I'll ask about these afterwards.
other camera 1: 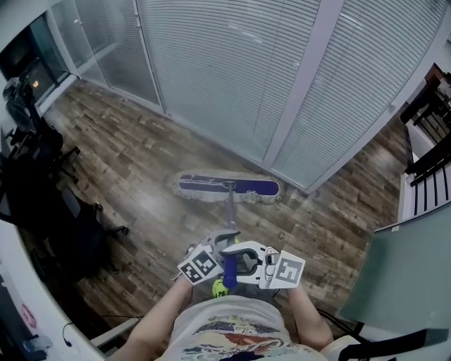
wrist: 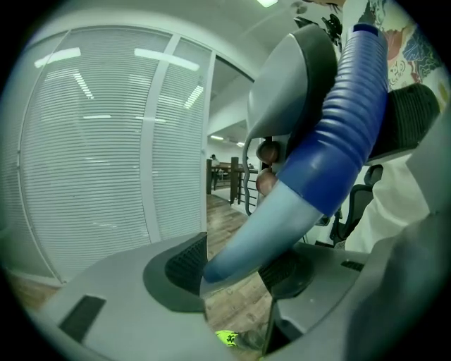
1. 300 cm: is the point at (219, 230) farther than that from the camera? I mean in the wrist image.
No.
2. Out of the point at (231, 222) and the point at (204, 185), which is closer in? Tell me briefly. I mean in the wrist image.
It looks like the point at (204, 185) is nearer.
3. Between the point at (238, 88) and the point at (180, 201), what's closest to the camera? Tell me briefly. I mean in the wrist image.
I'd say the point at (180, 201).
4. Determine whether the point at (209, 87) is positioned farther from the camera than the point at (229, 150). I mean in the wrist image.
No.
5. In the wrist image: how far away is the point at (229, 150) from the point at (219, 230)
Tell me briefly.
Around 397 cm.
